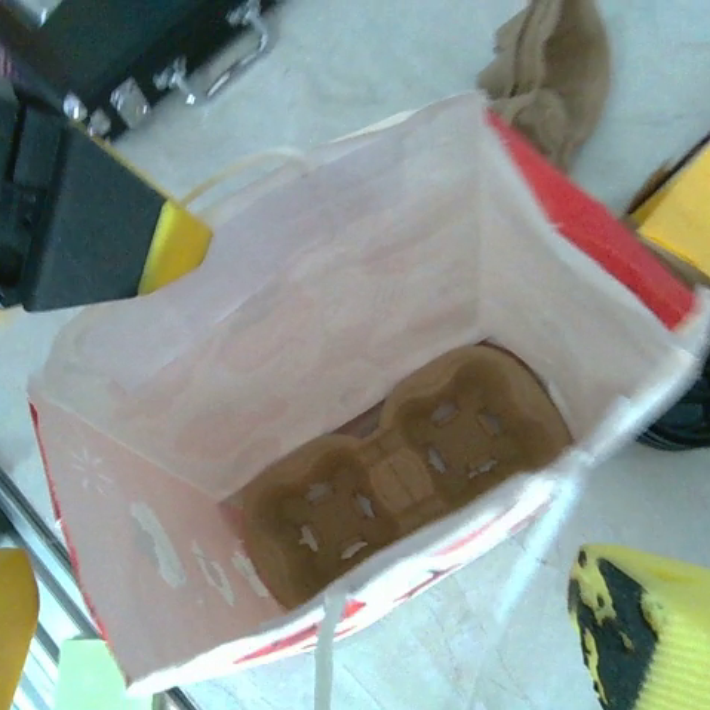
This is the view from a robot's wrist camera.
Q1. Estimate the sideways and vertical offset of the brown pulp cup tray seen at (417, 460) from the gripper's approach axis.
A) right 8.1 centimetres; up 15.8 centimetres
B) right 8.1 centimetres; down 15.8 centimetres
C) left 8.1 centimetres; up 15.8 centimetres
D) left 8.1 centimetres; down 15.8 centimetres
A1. B

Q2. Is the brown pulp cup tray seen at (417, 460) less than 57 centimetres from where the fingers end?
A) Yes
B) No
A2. A

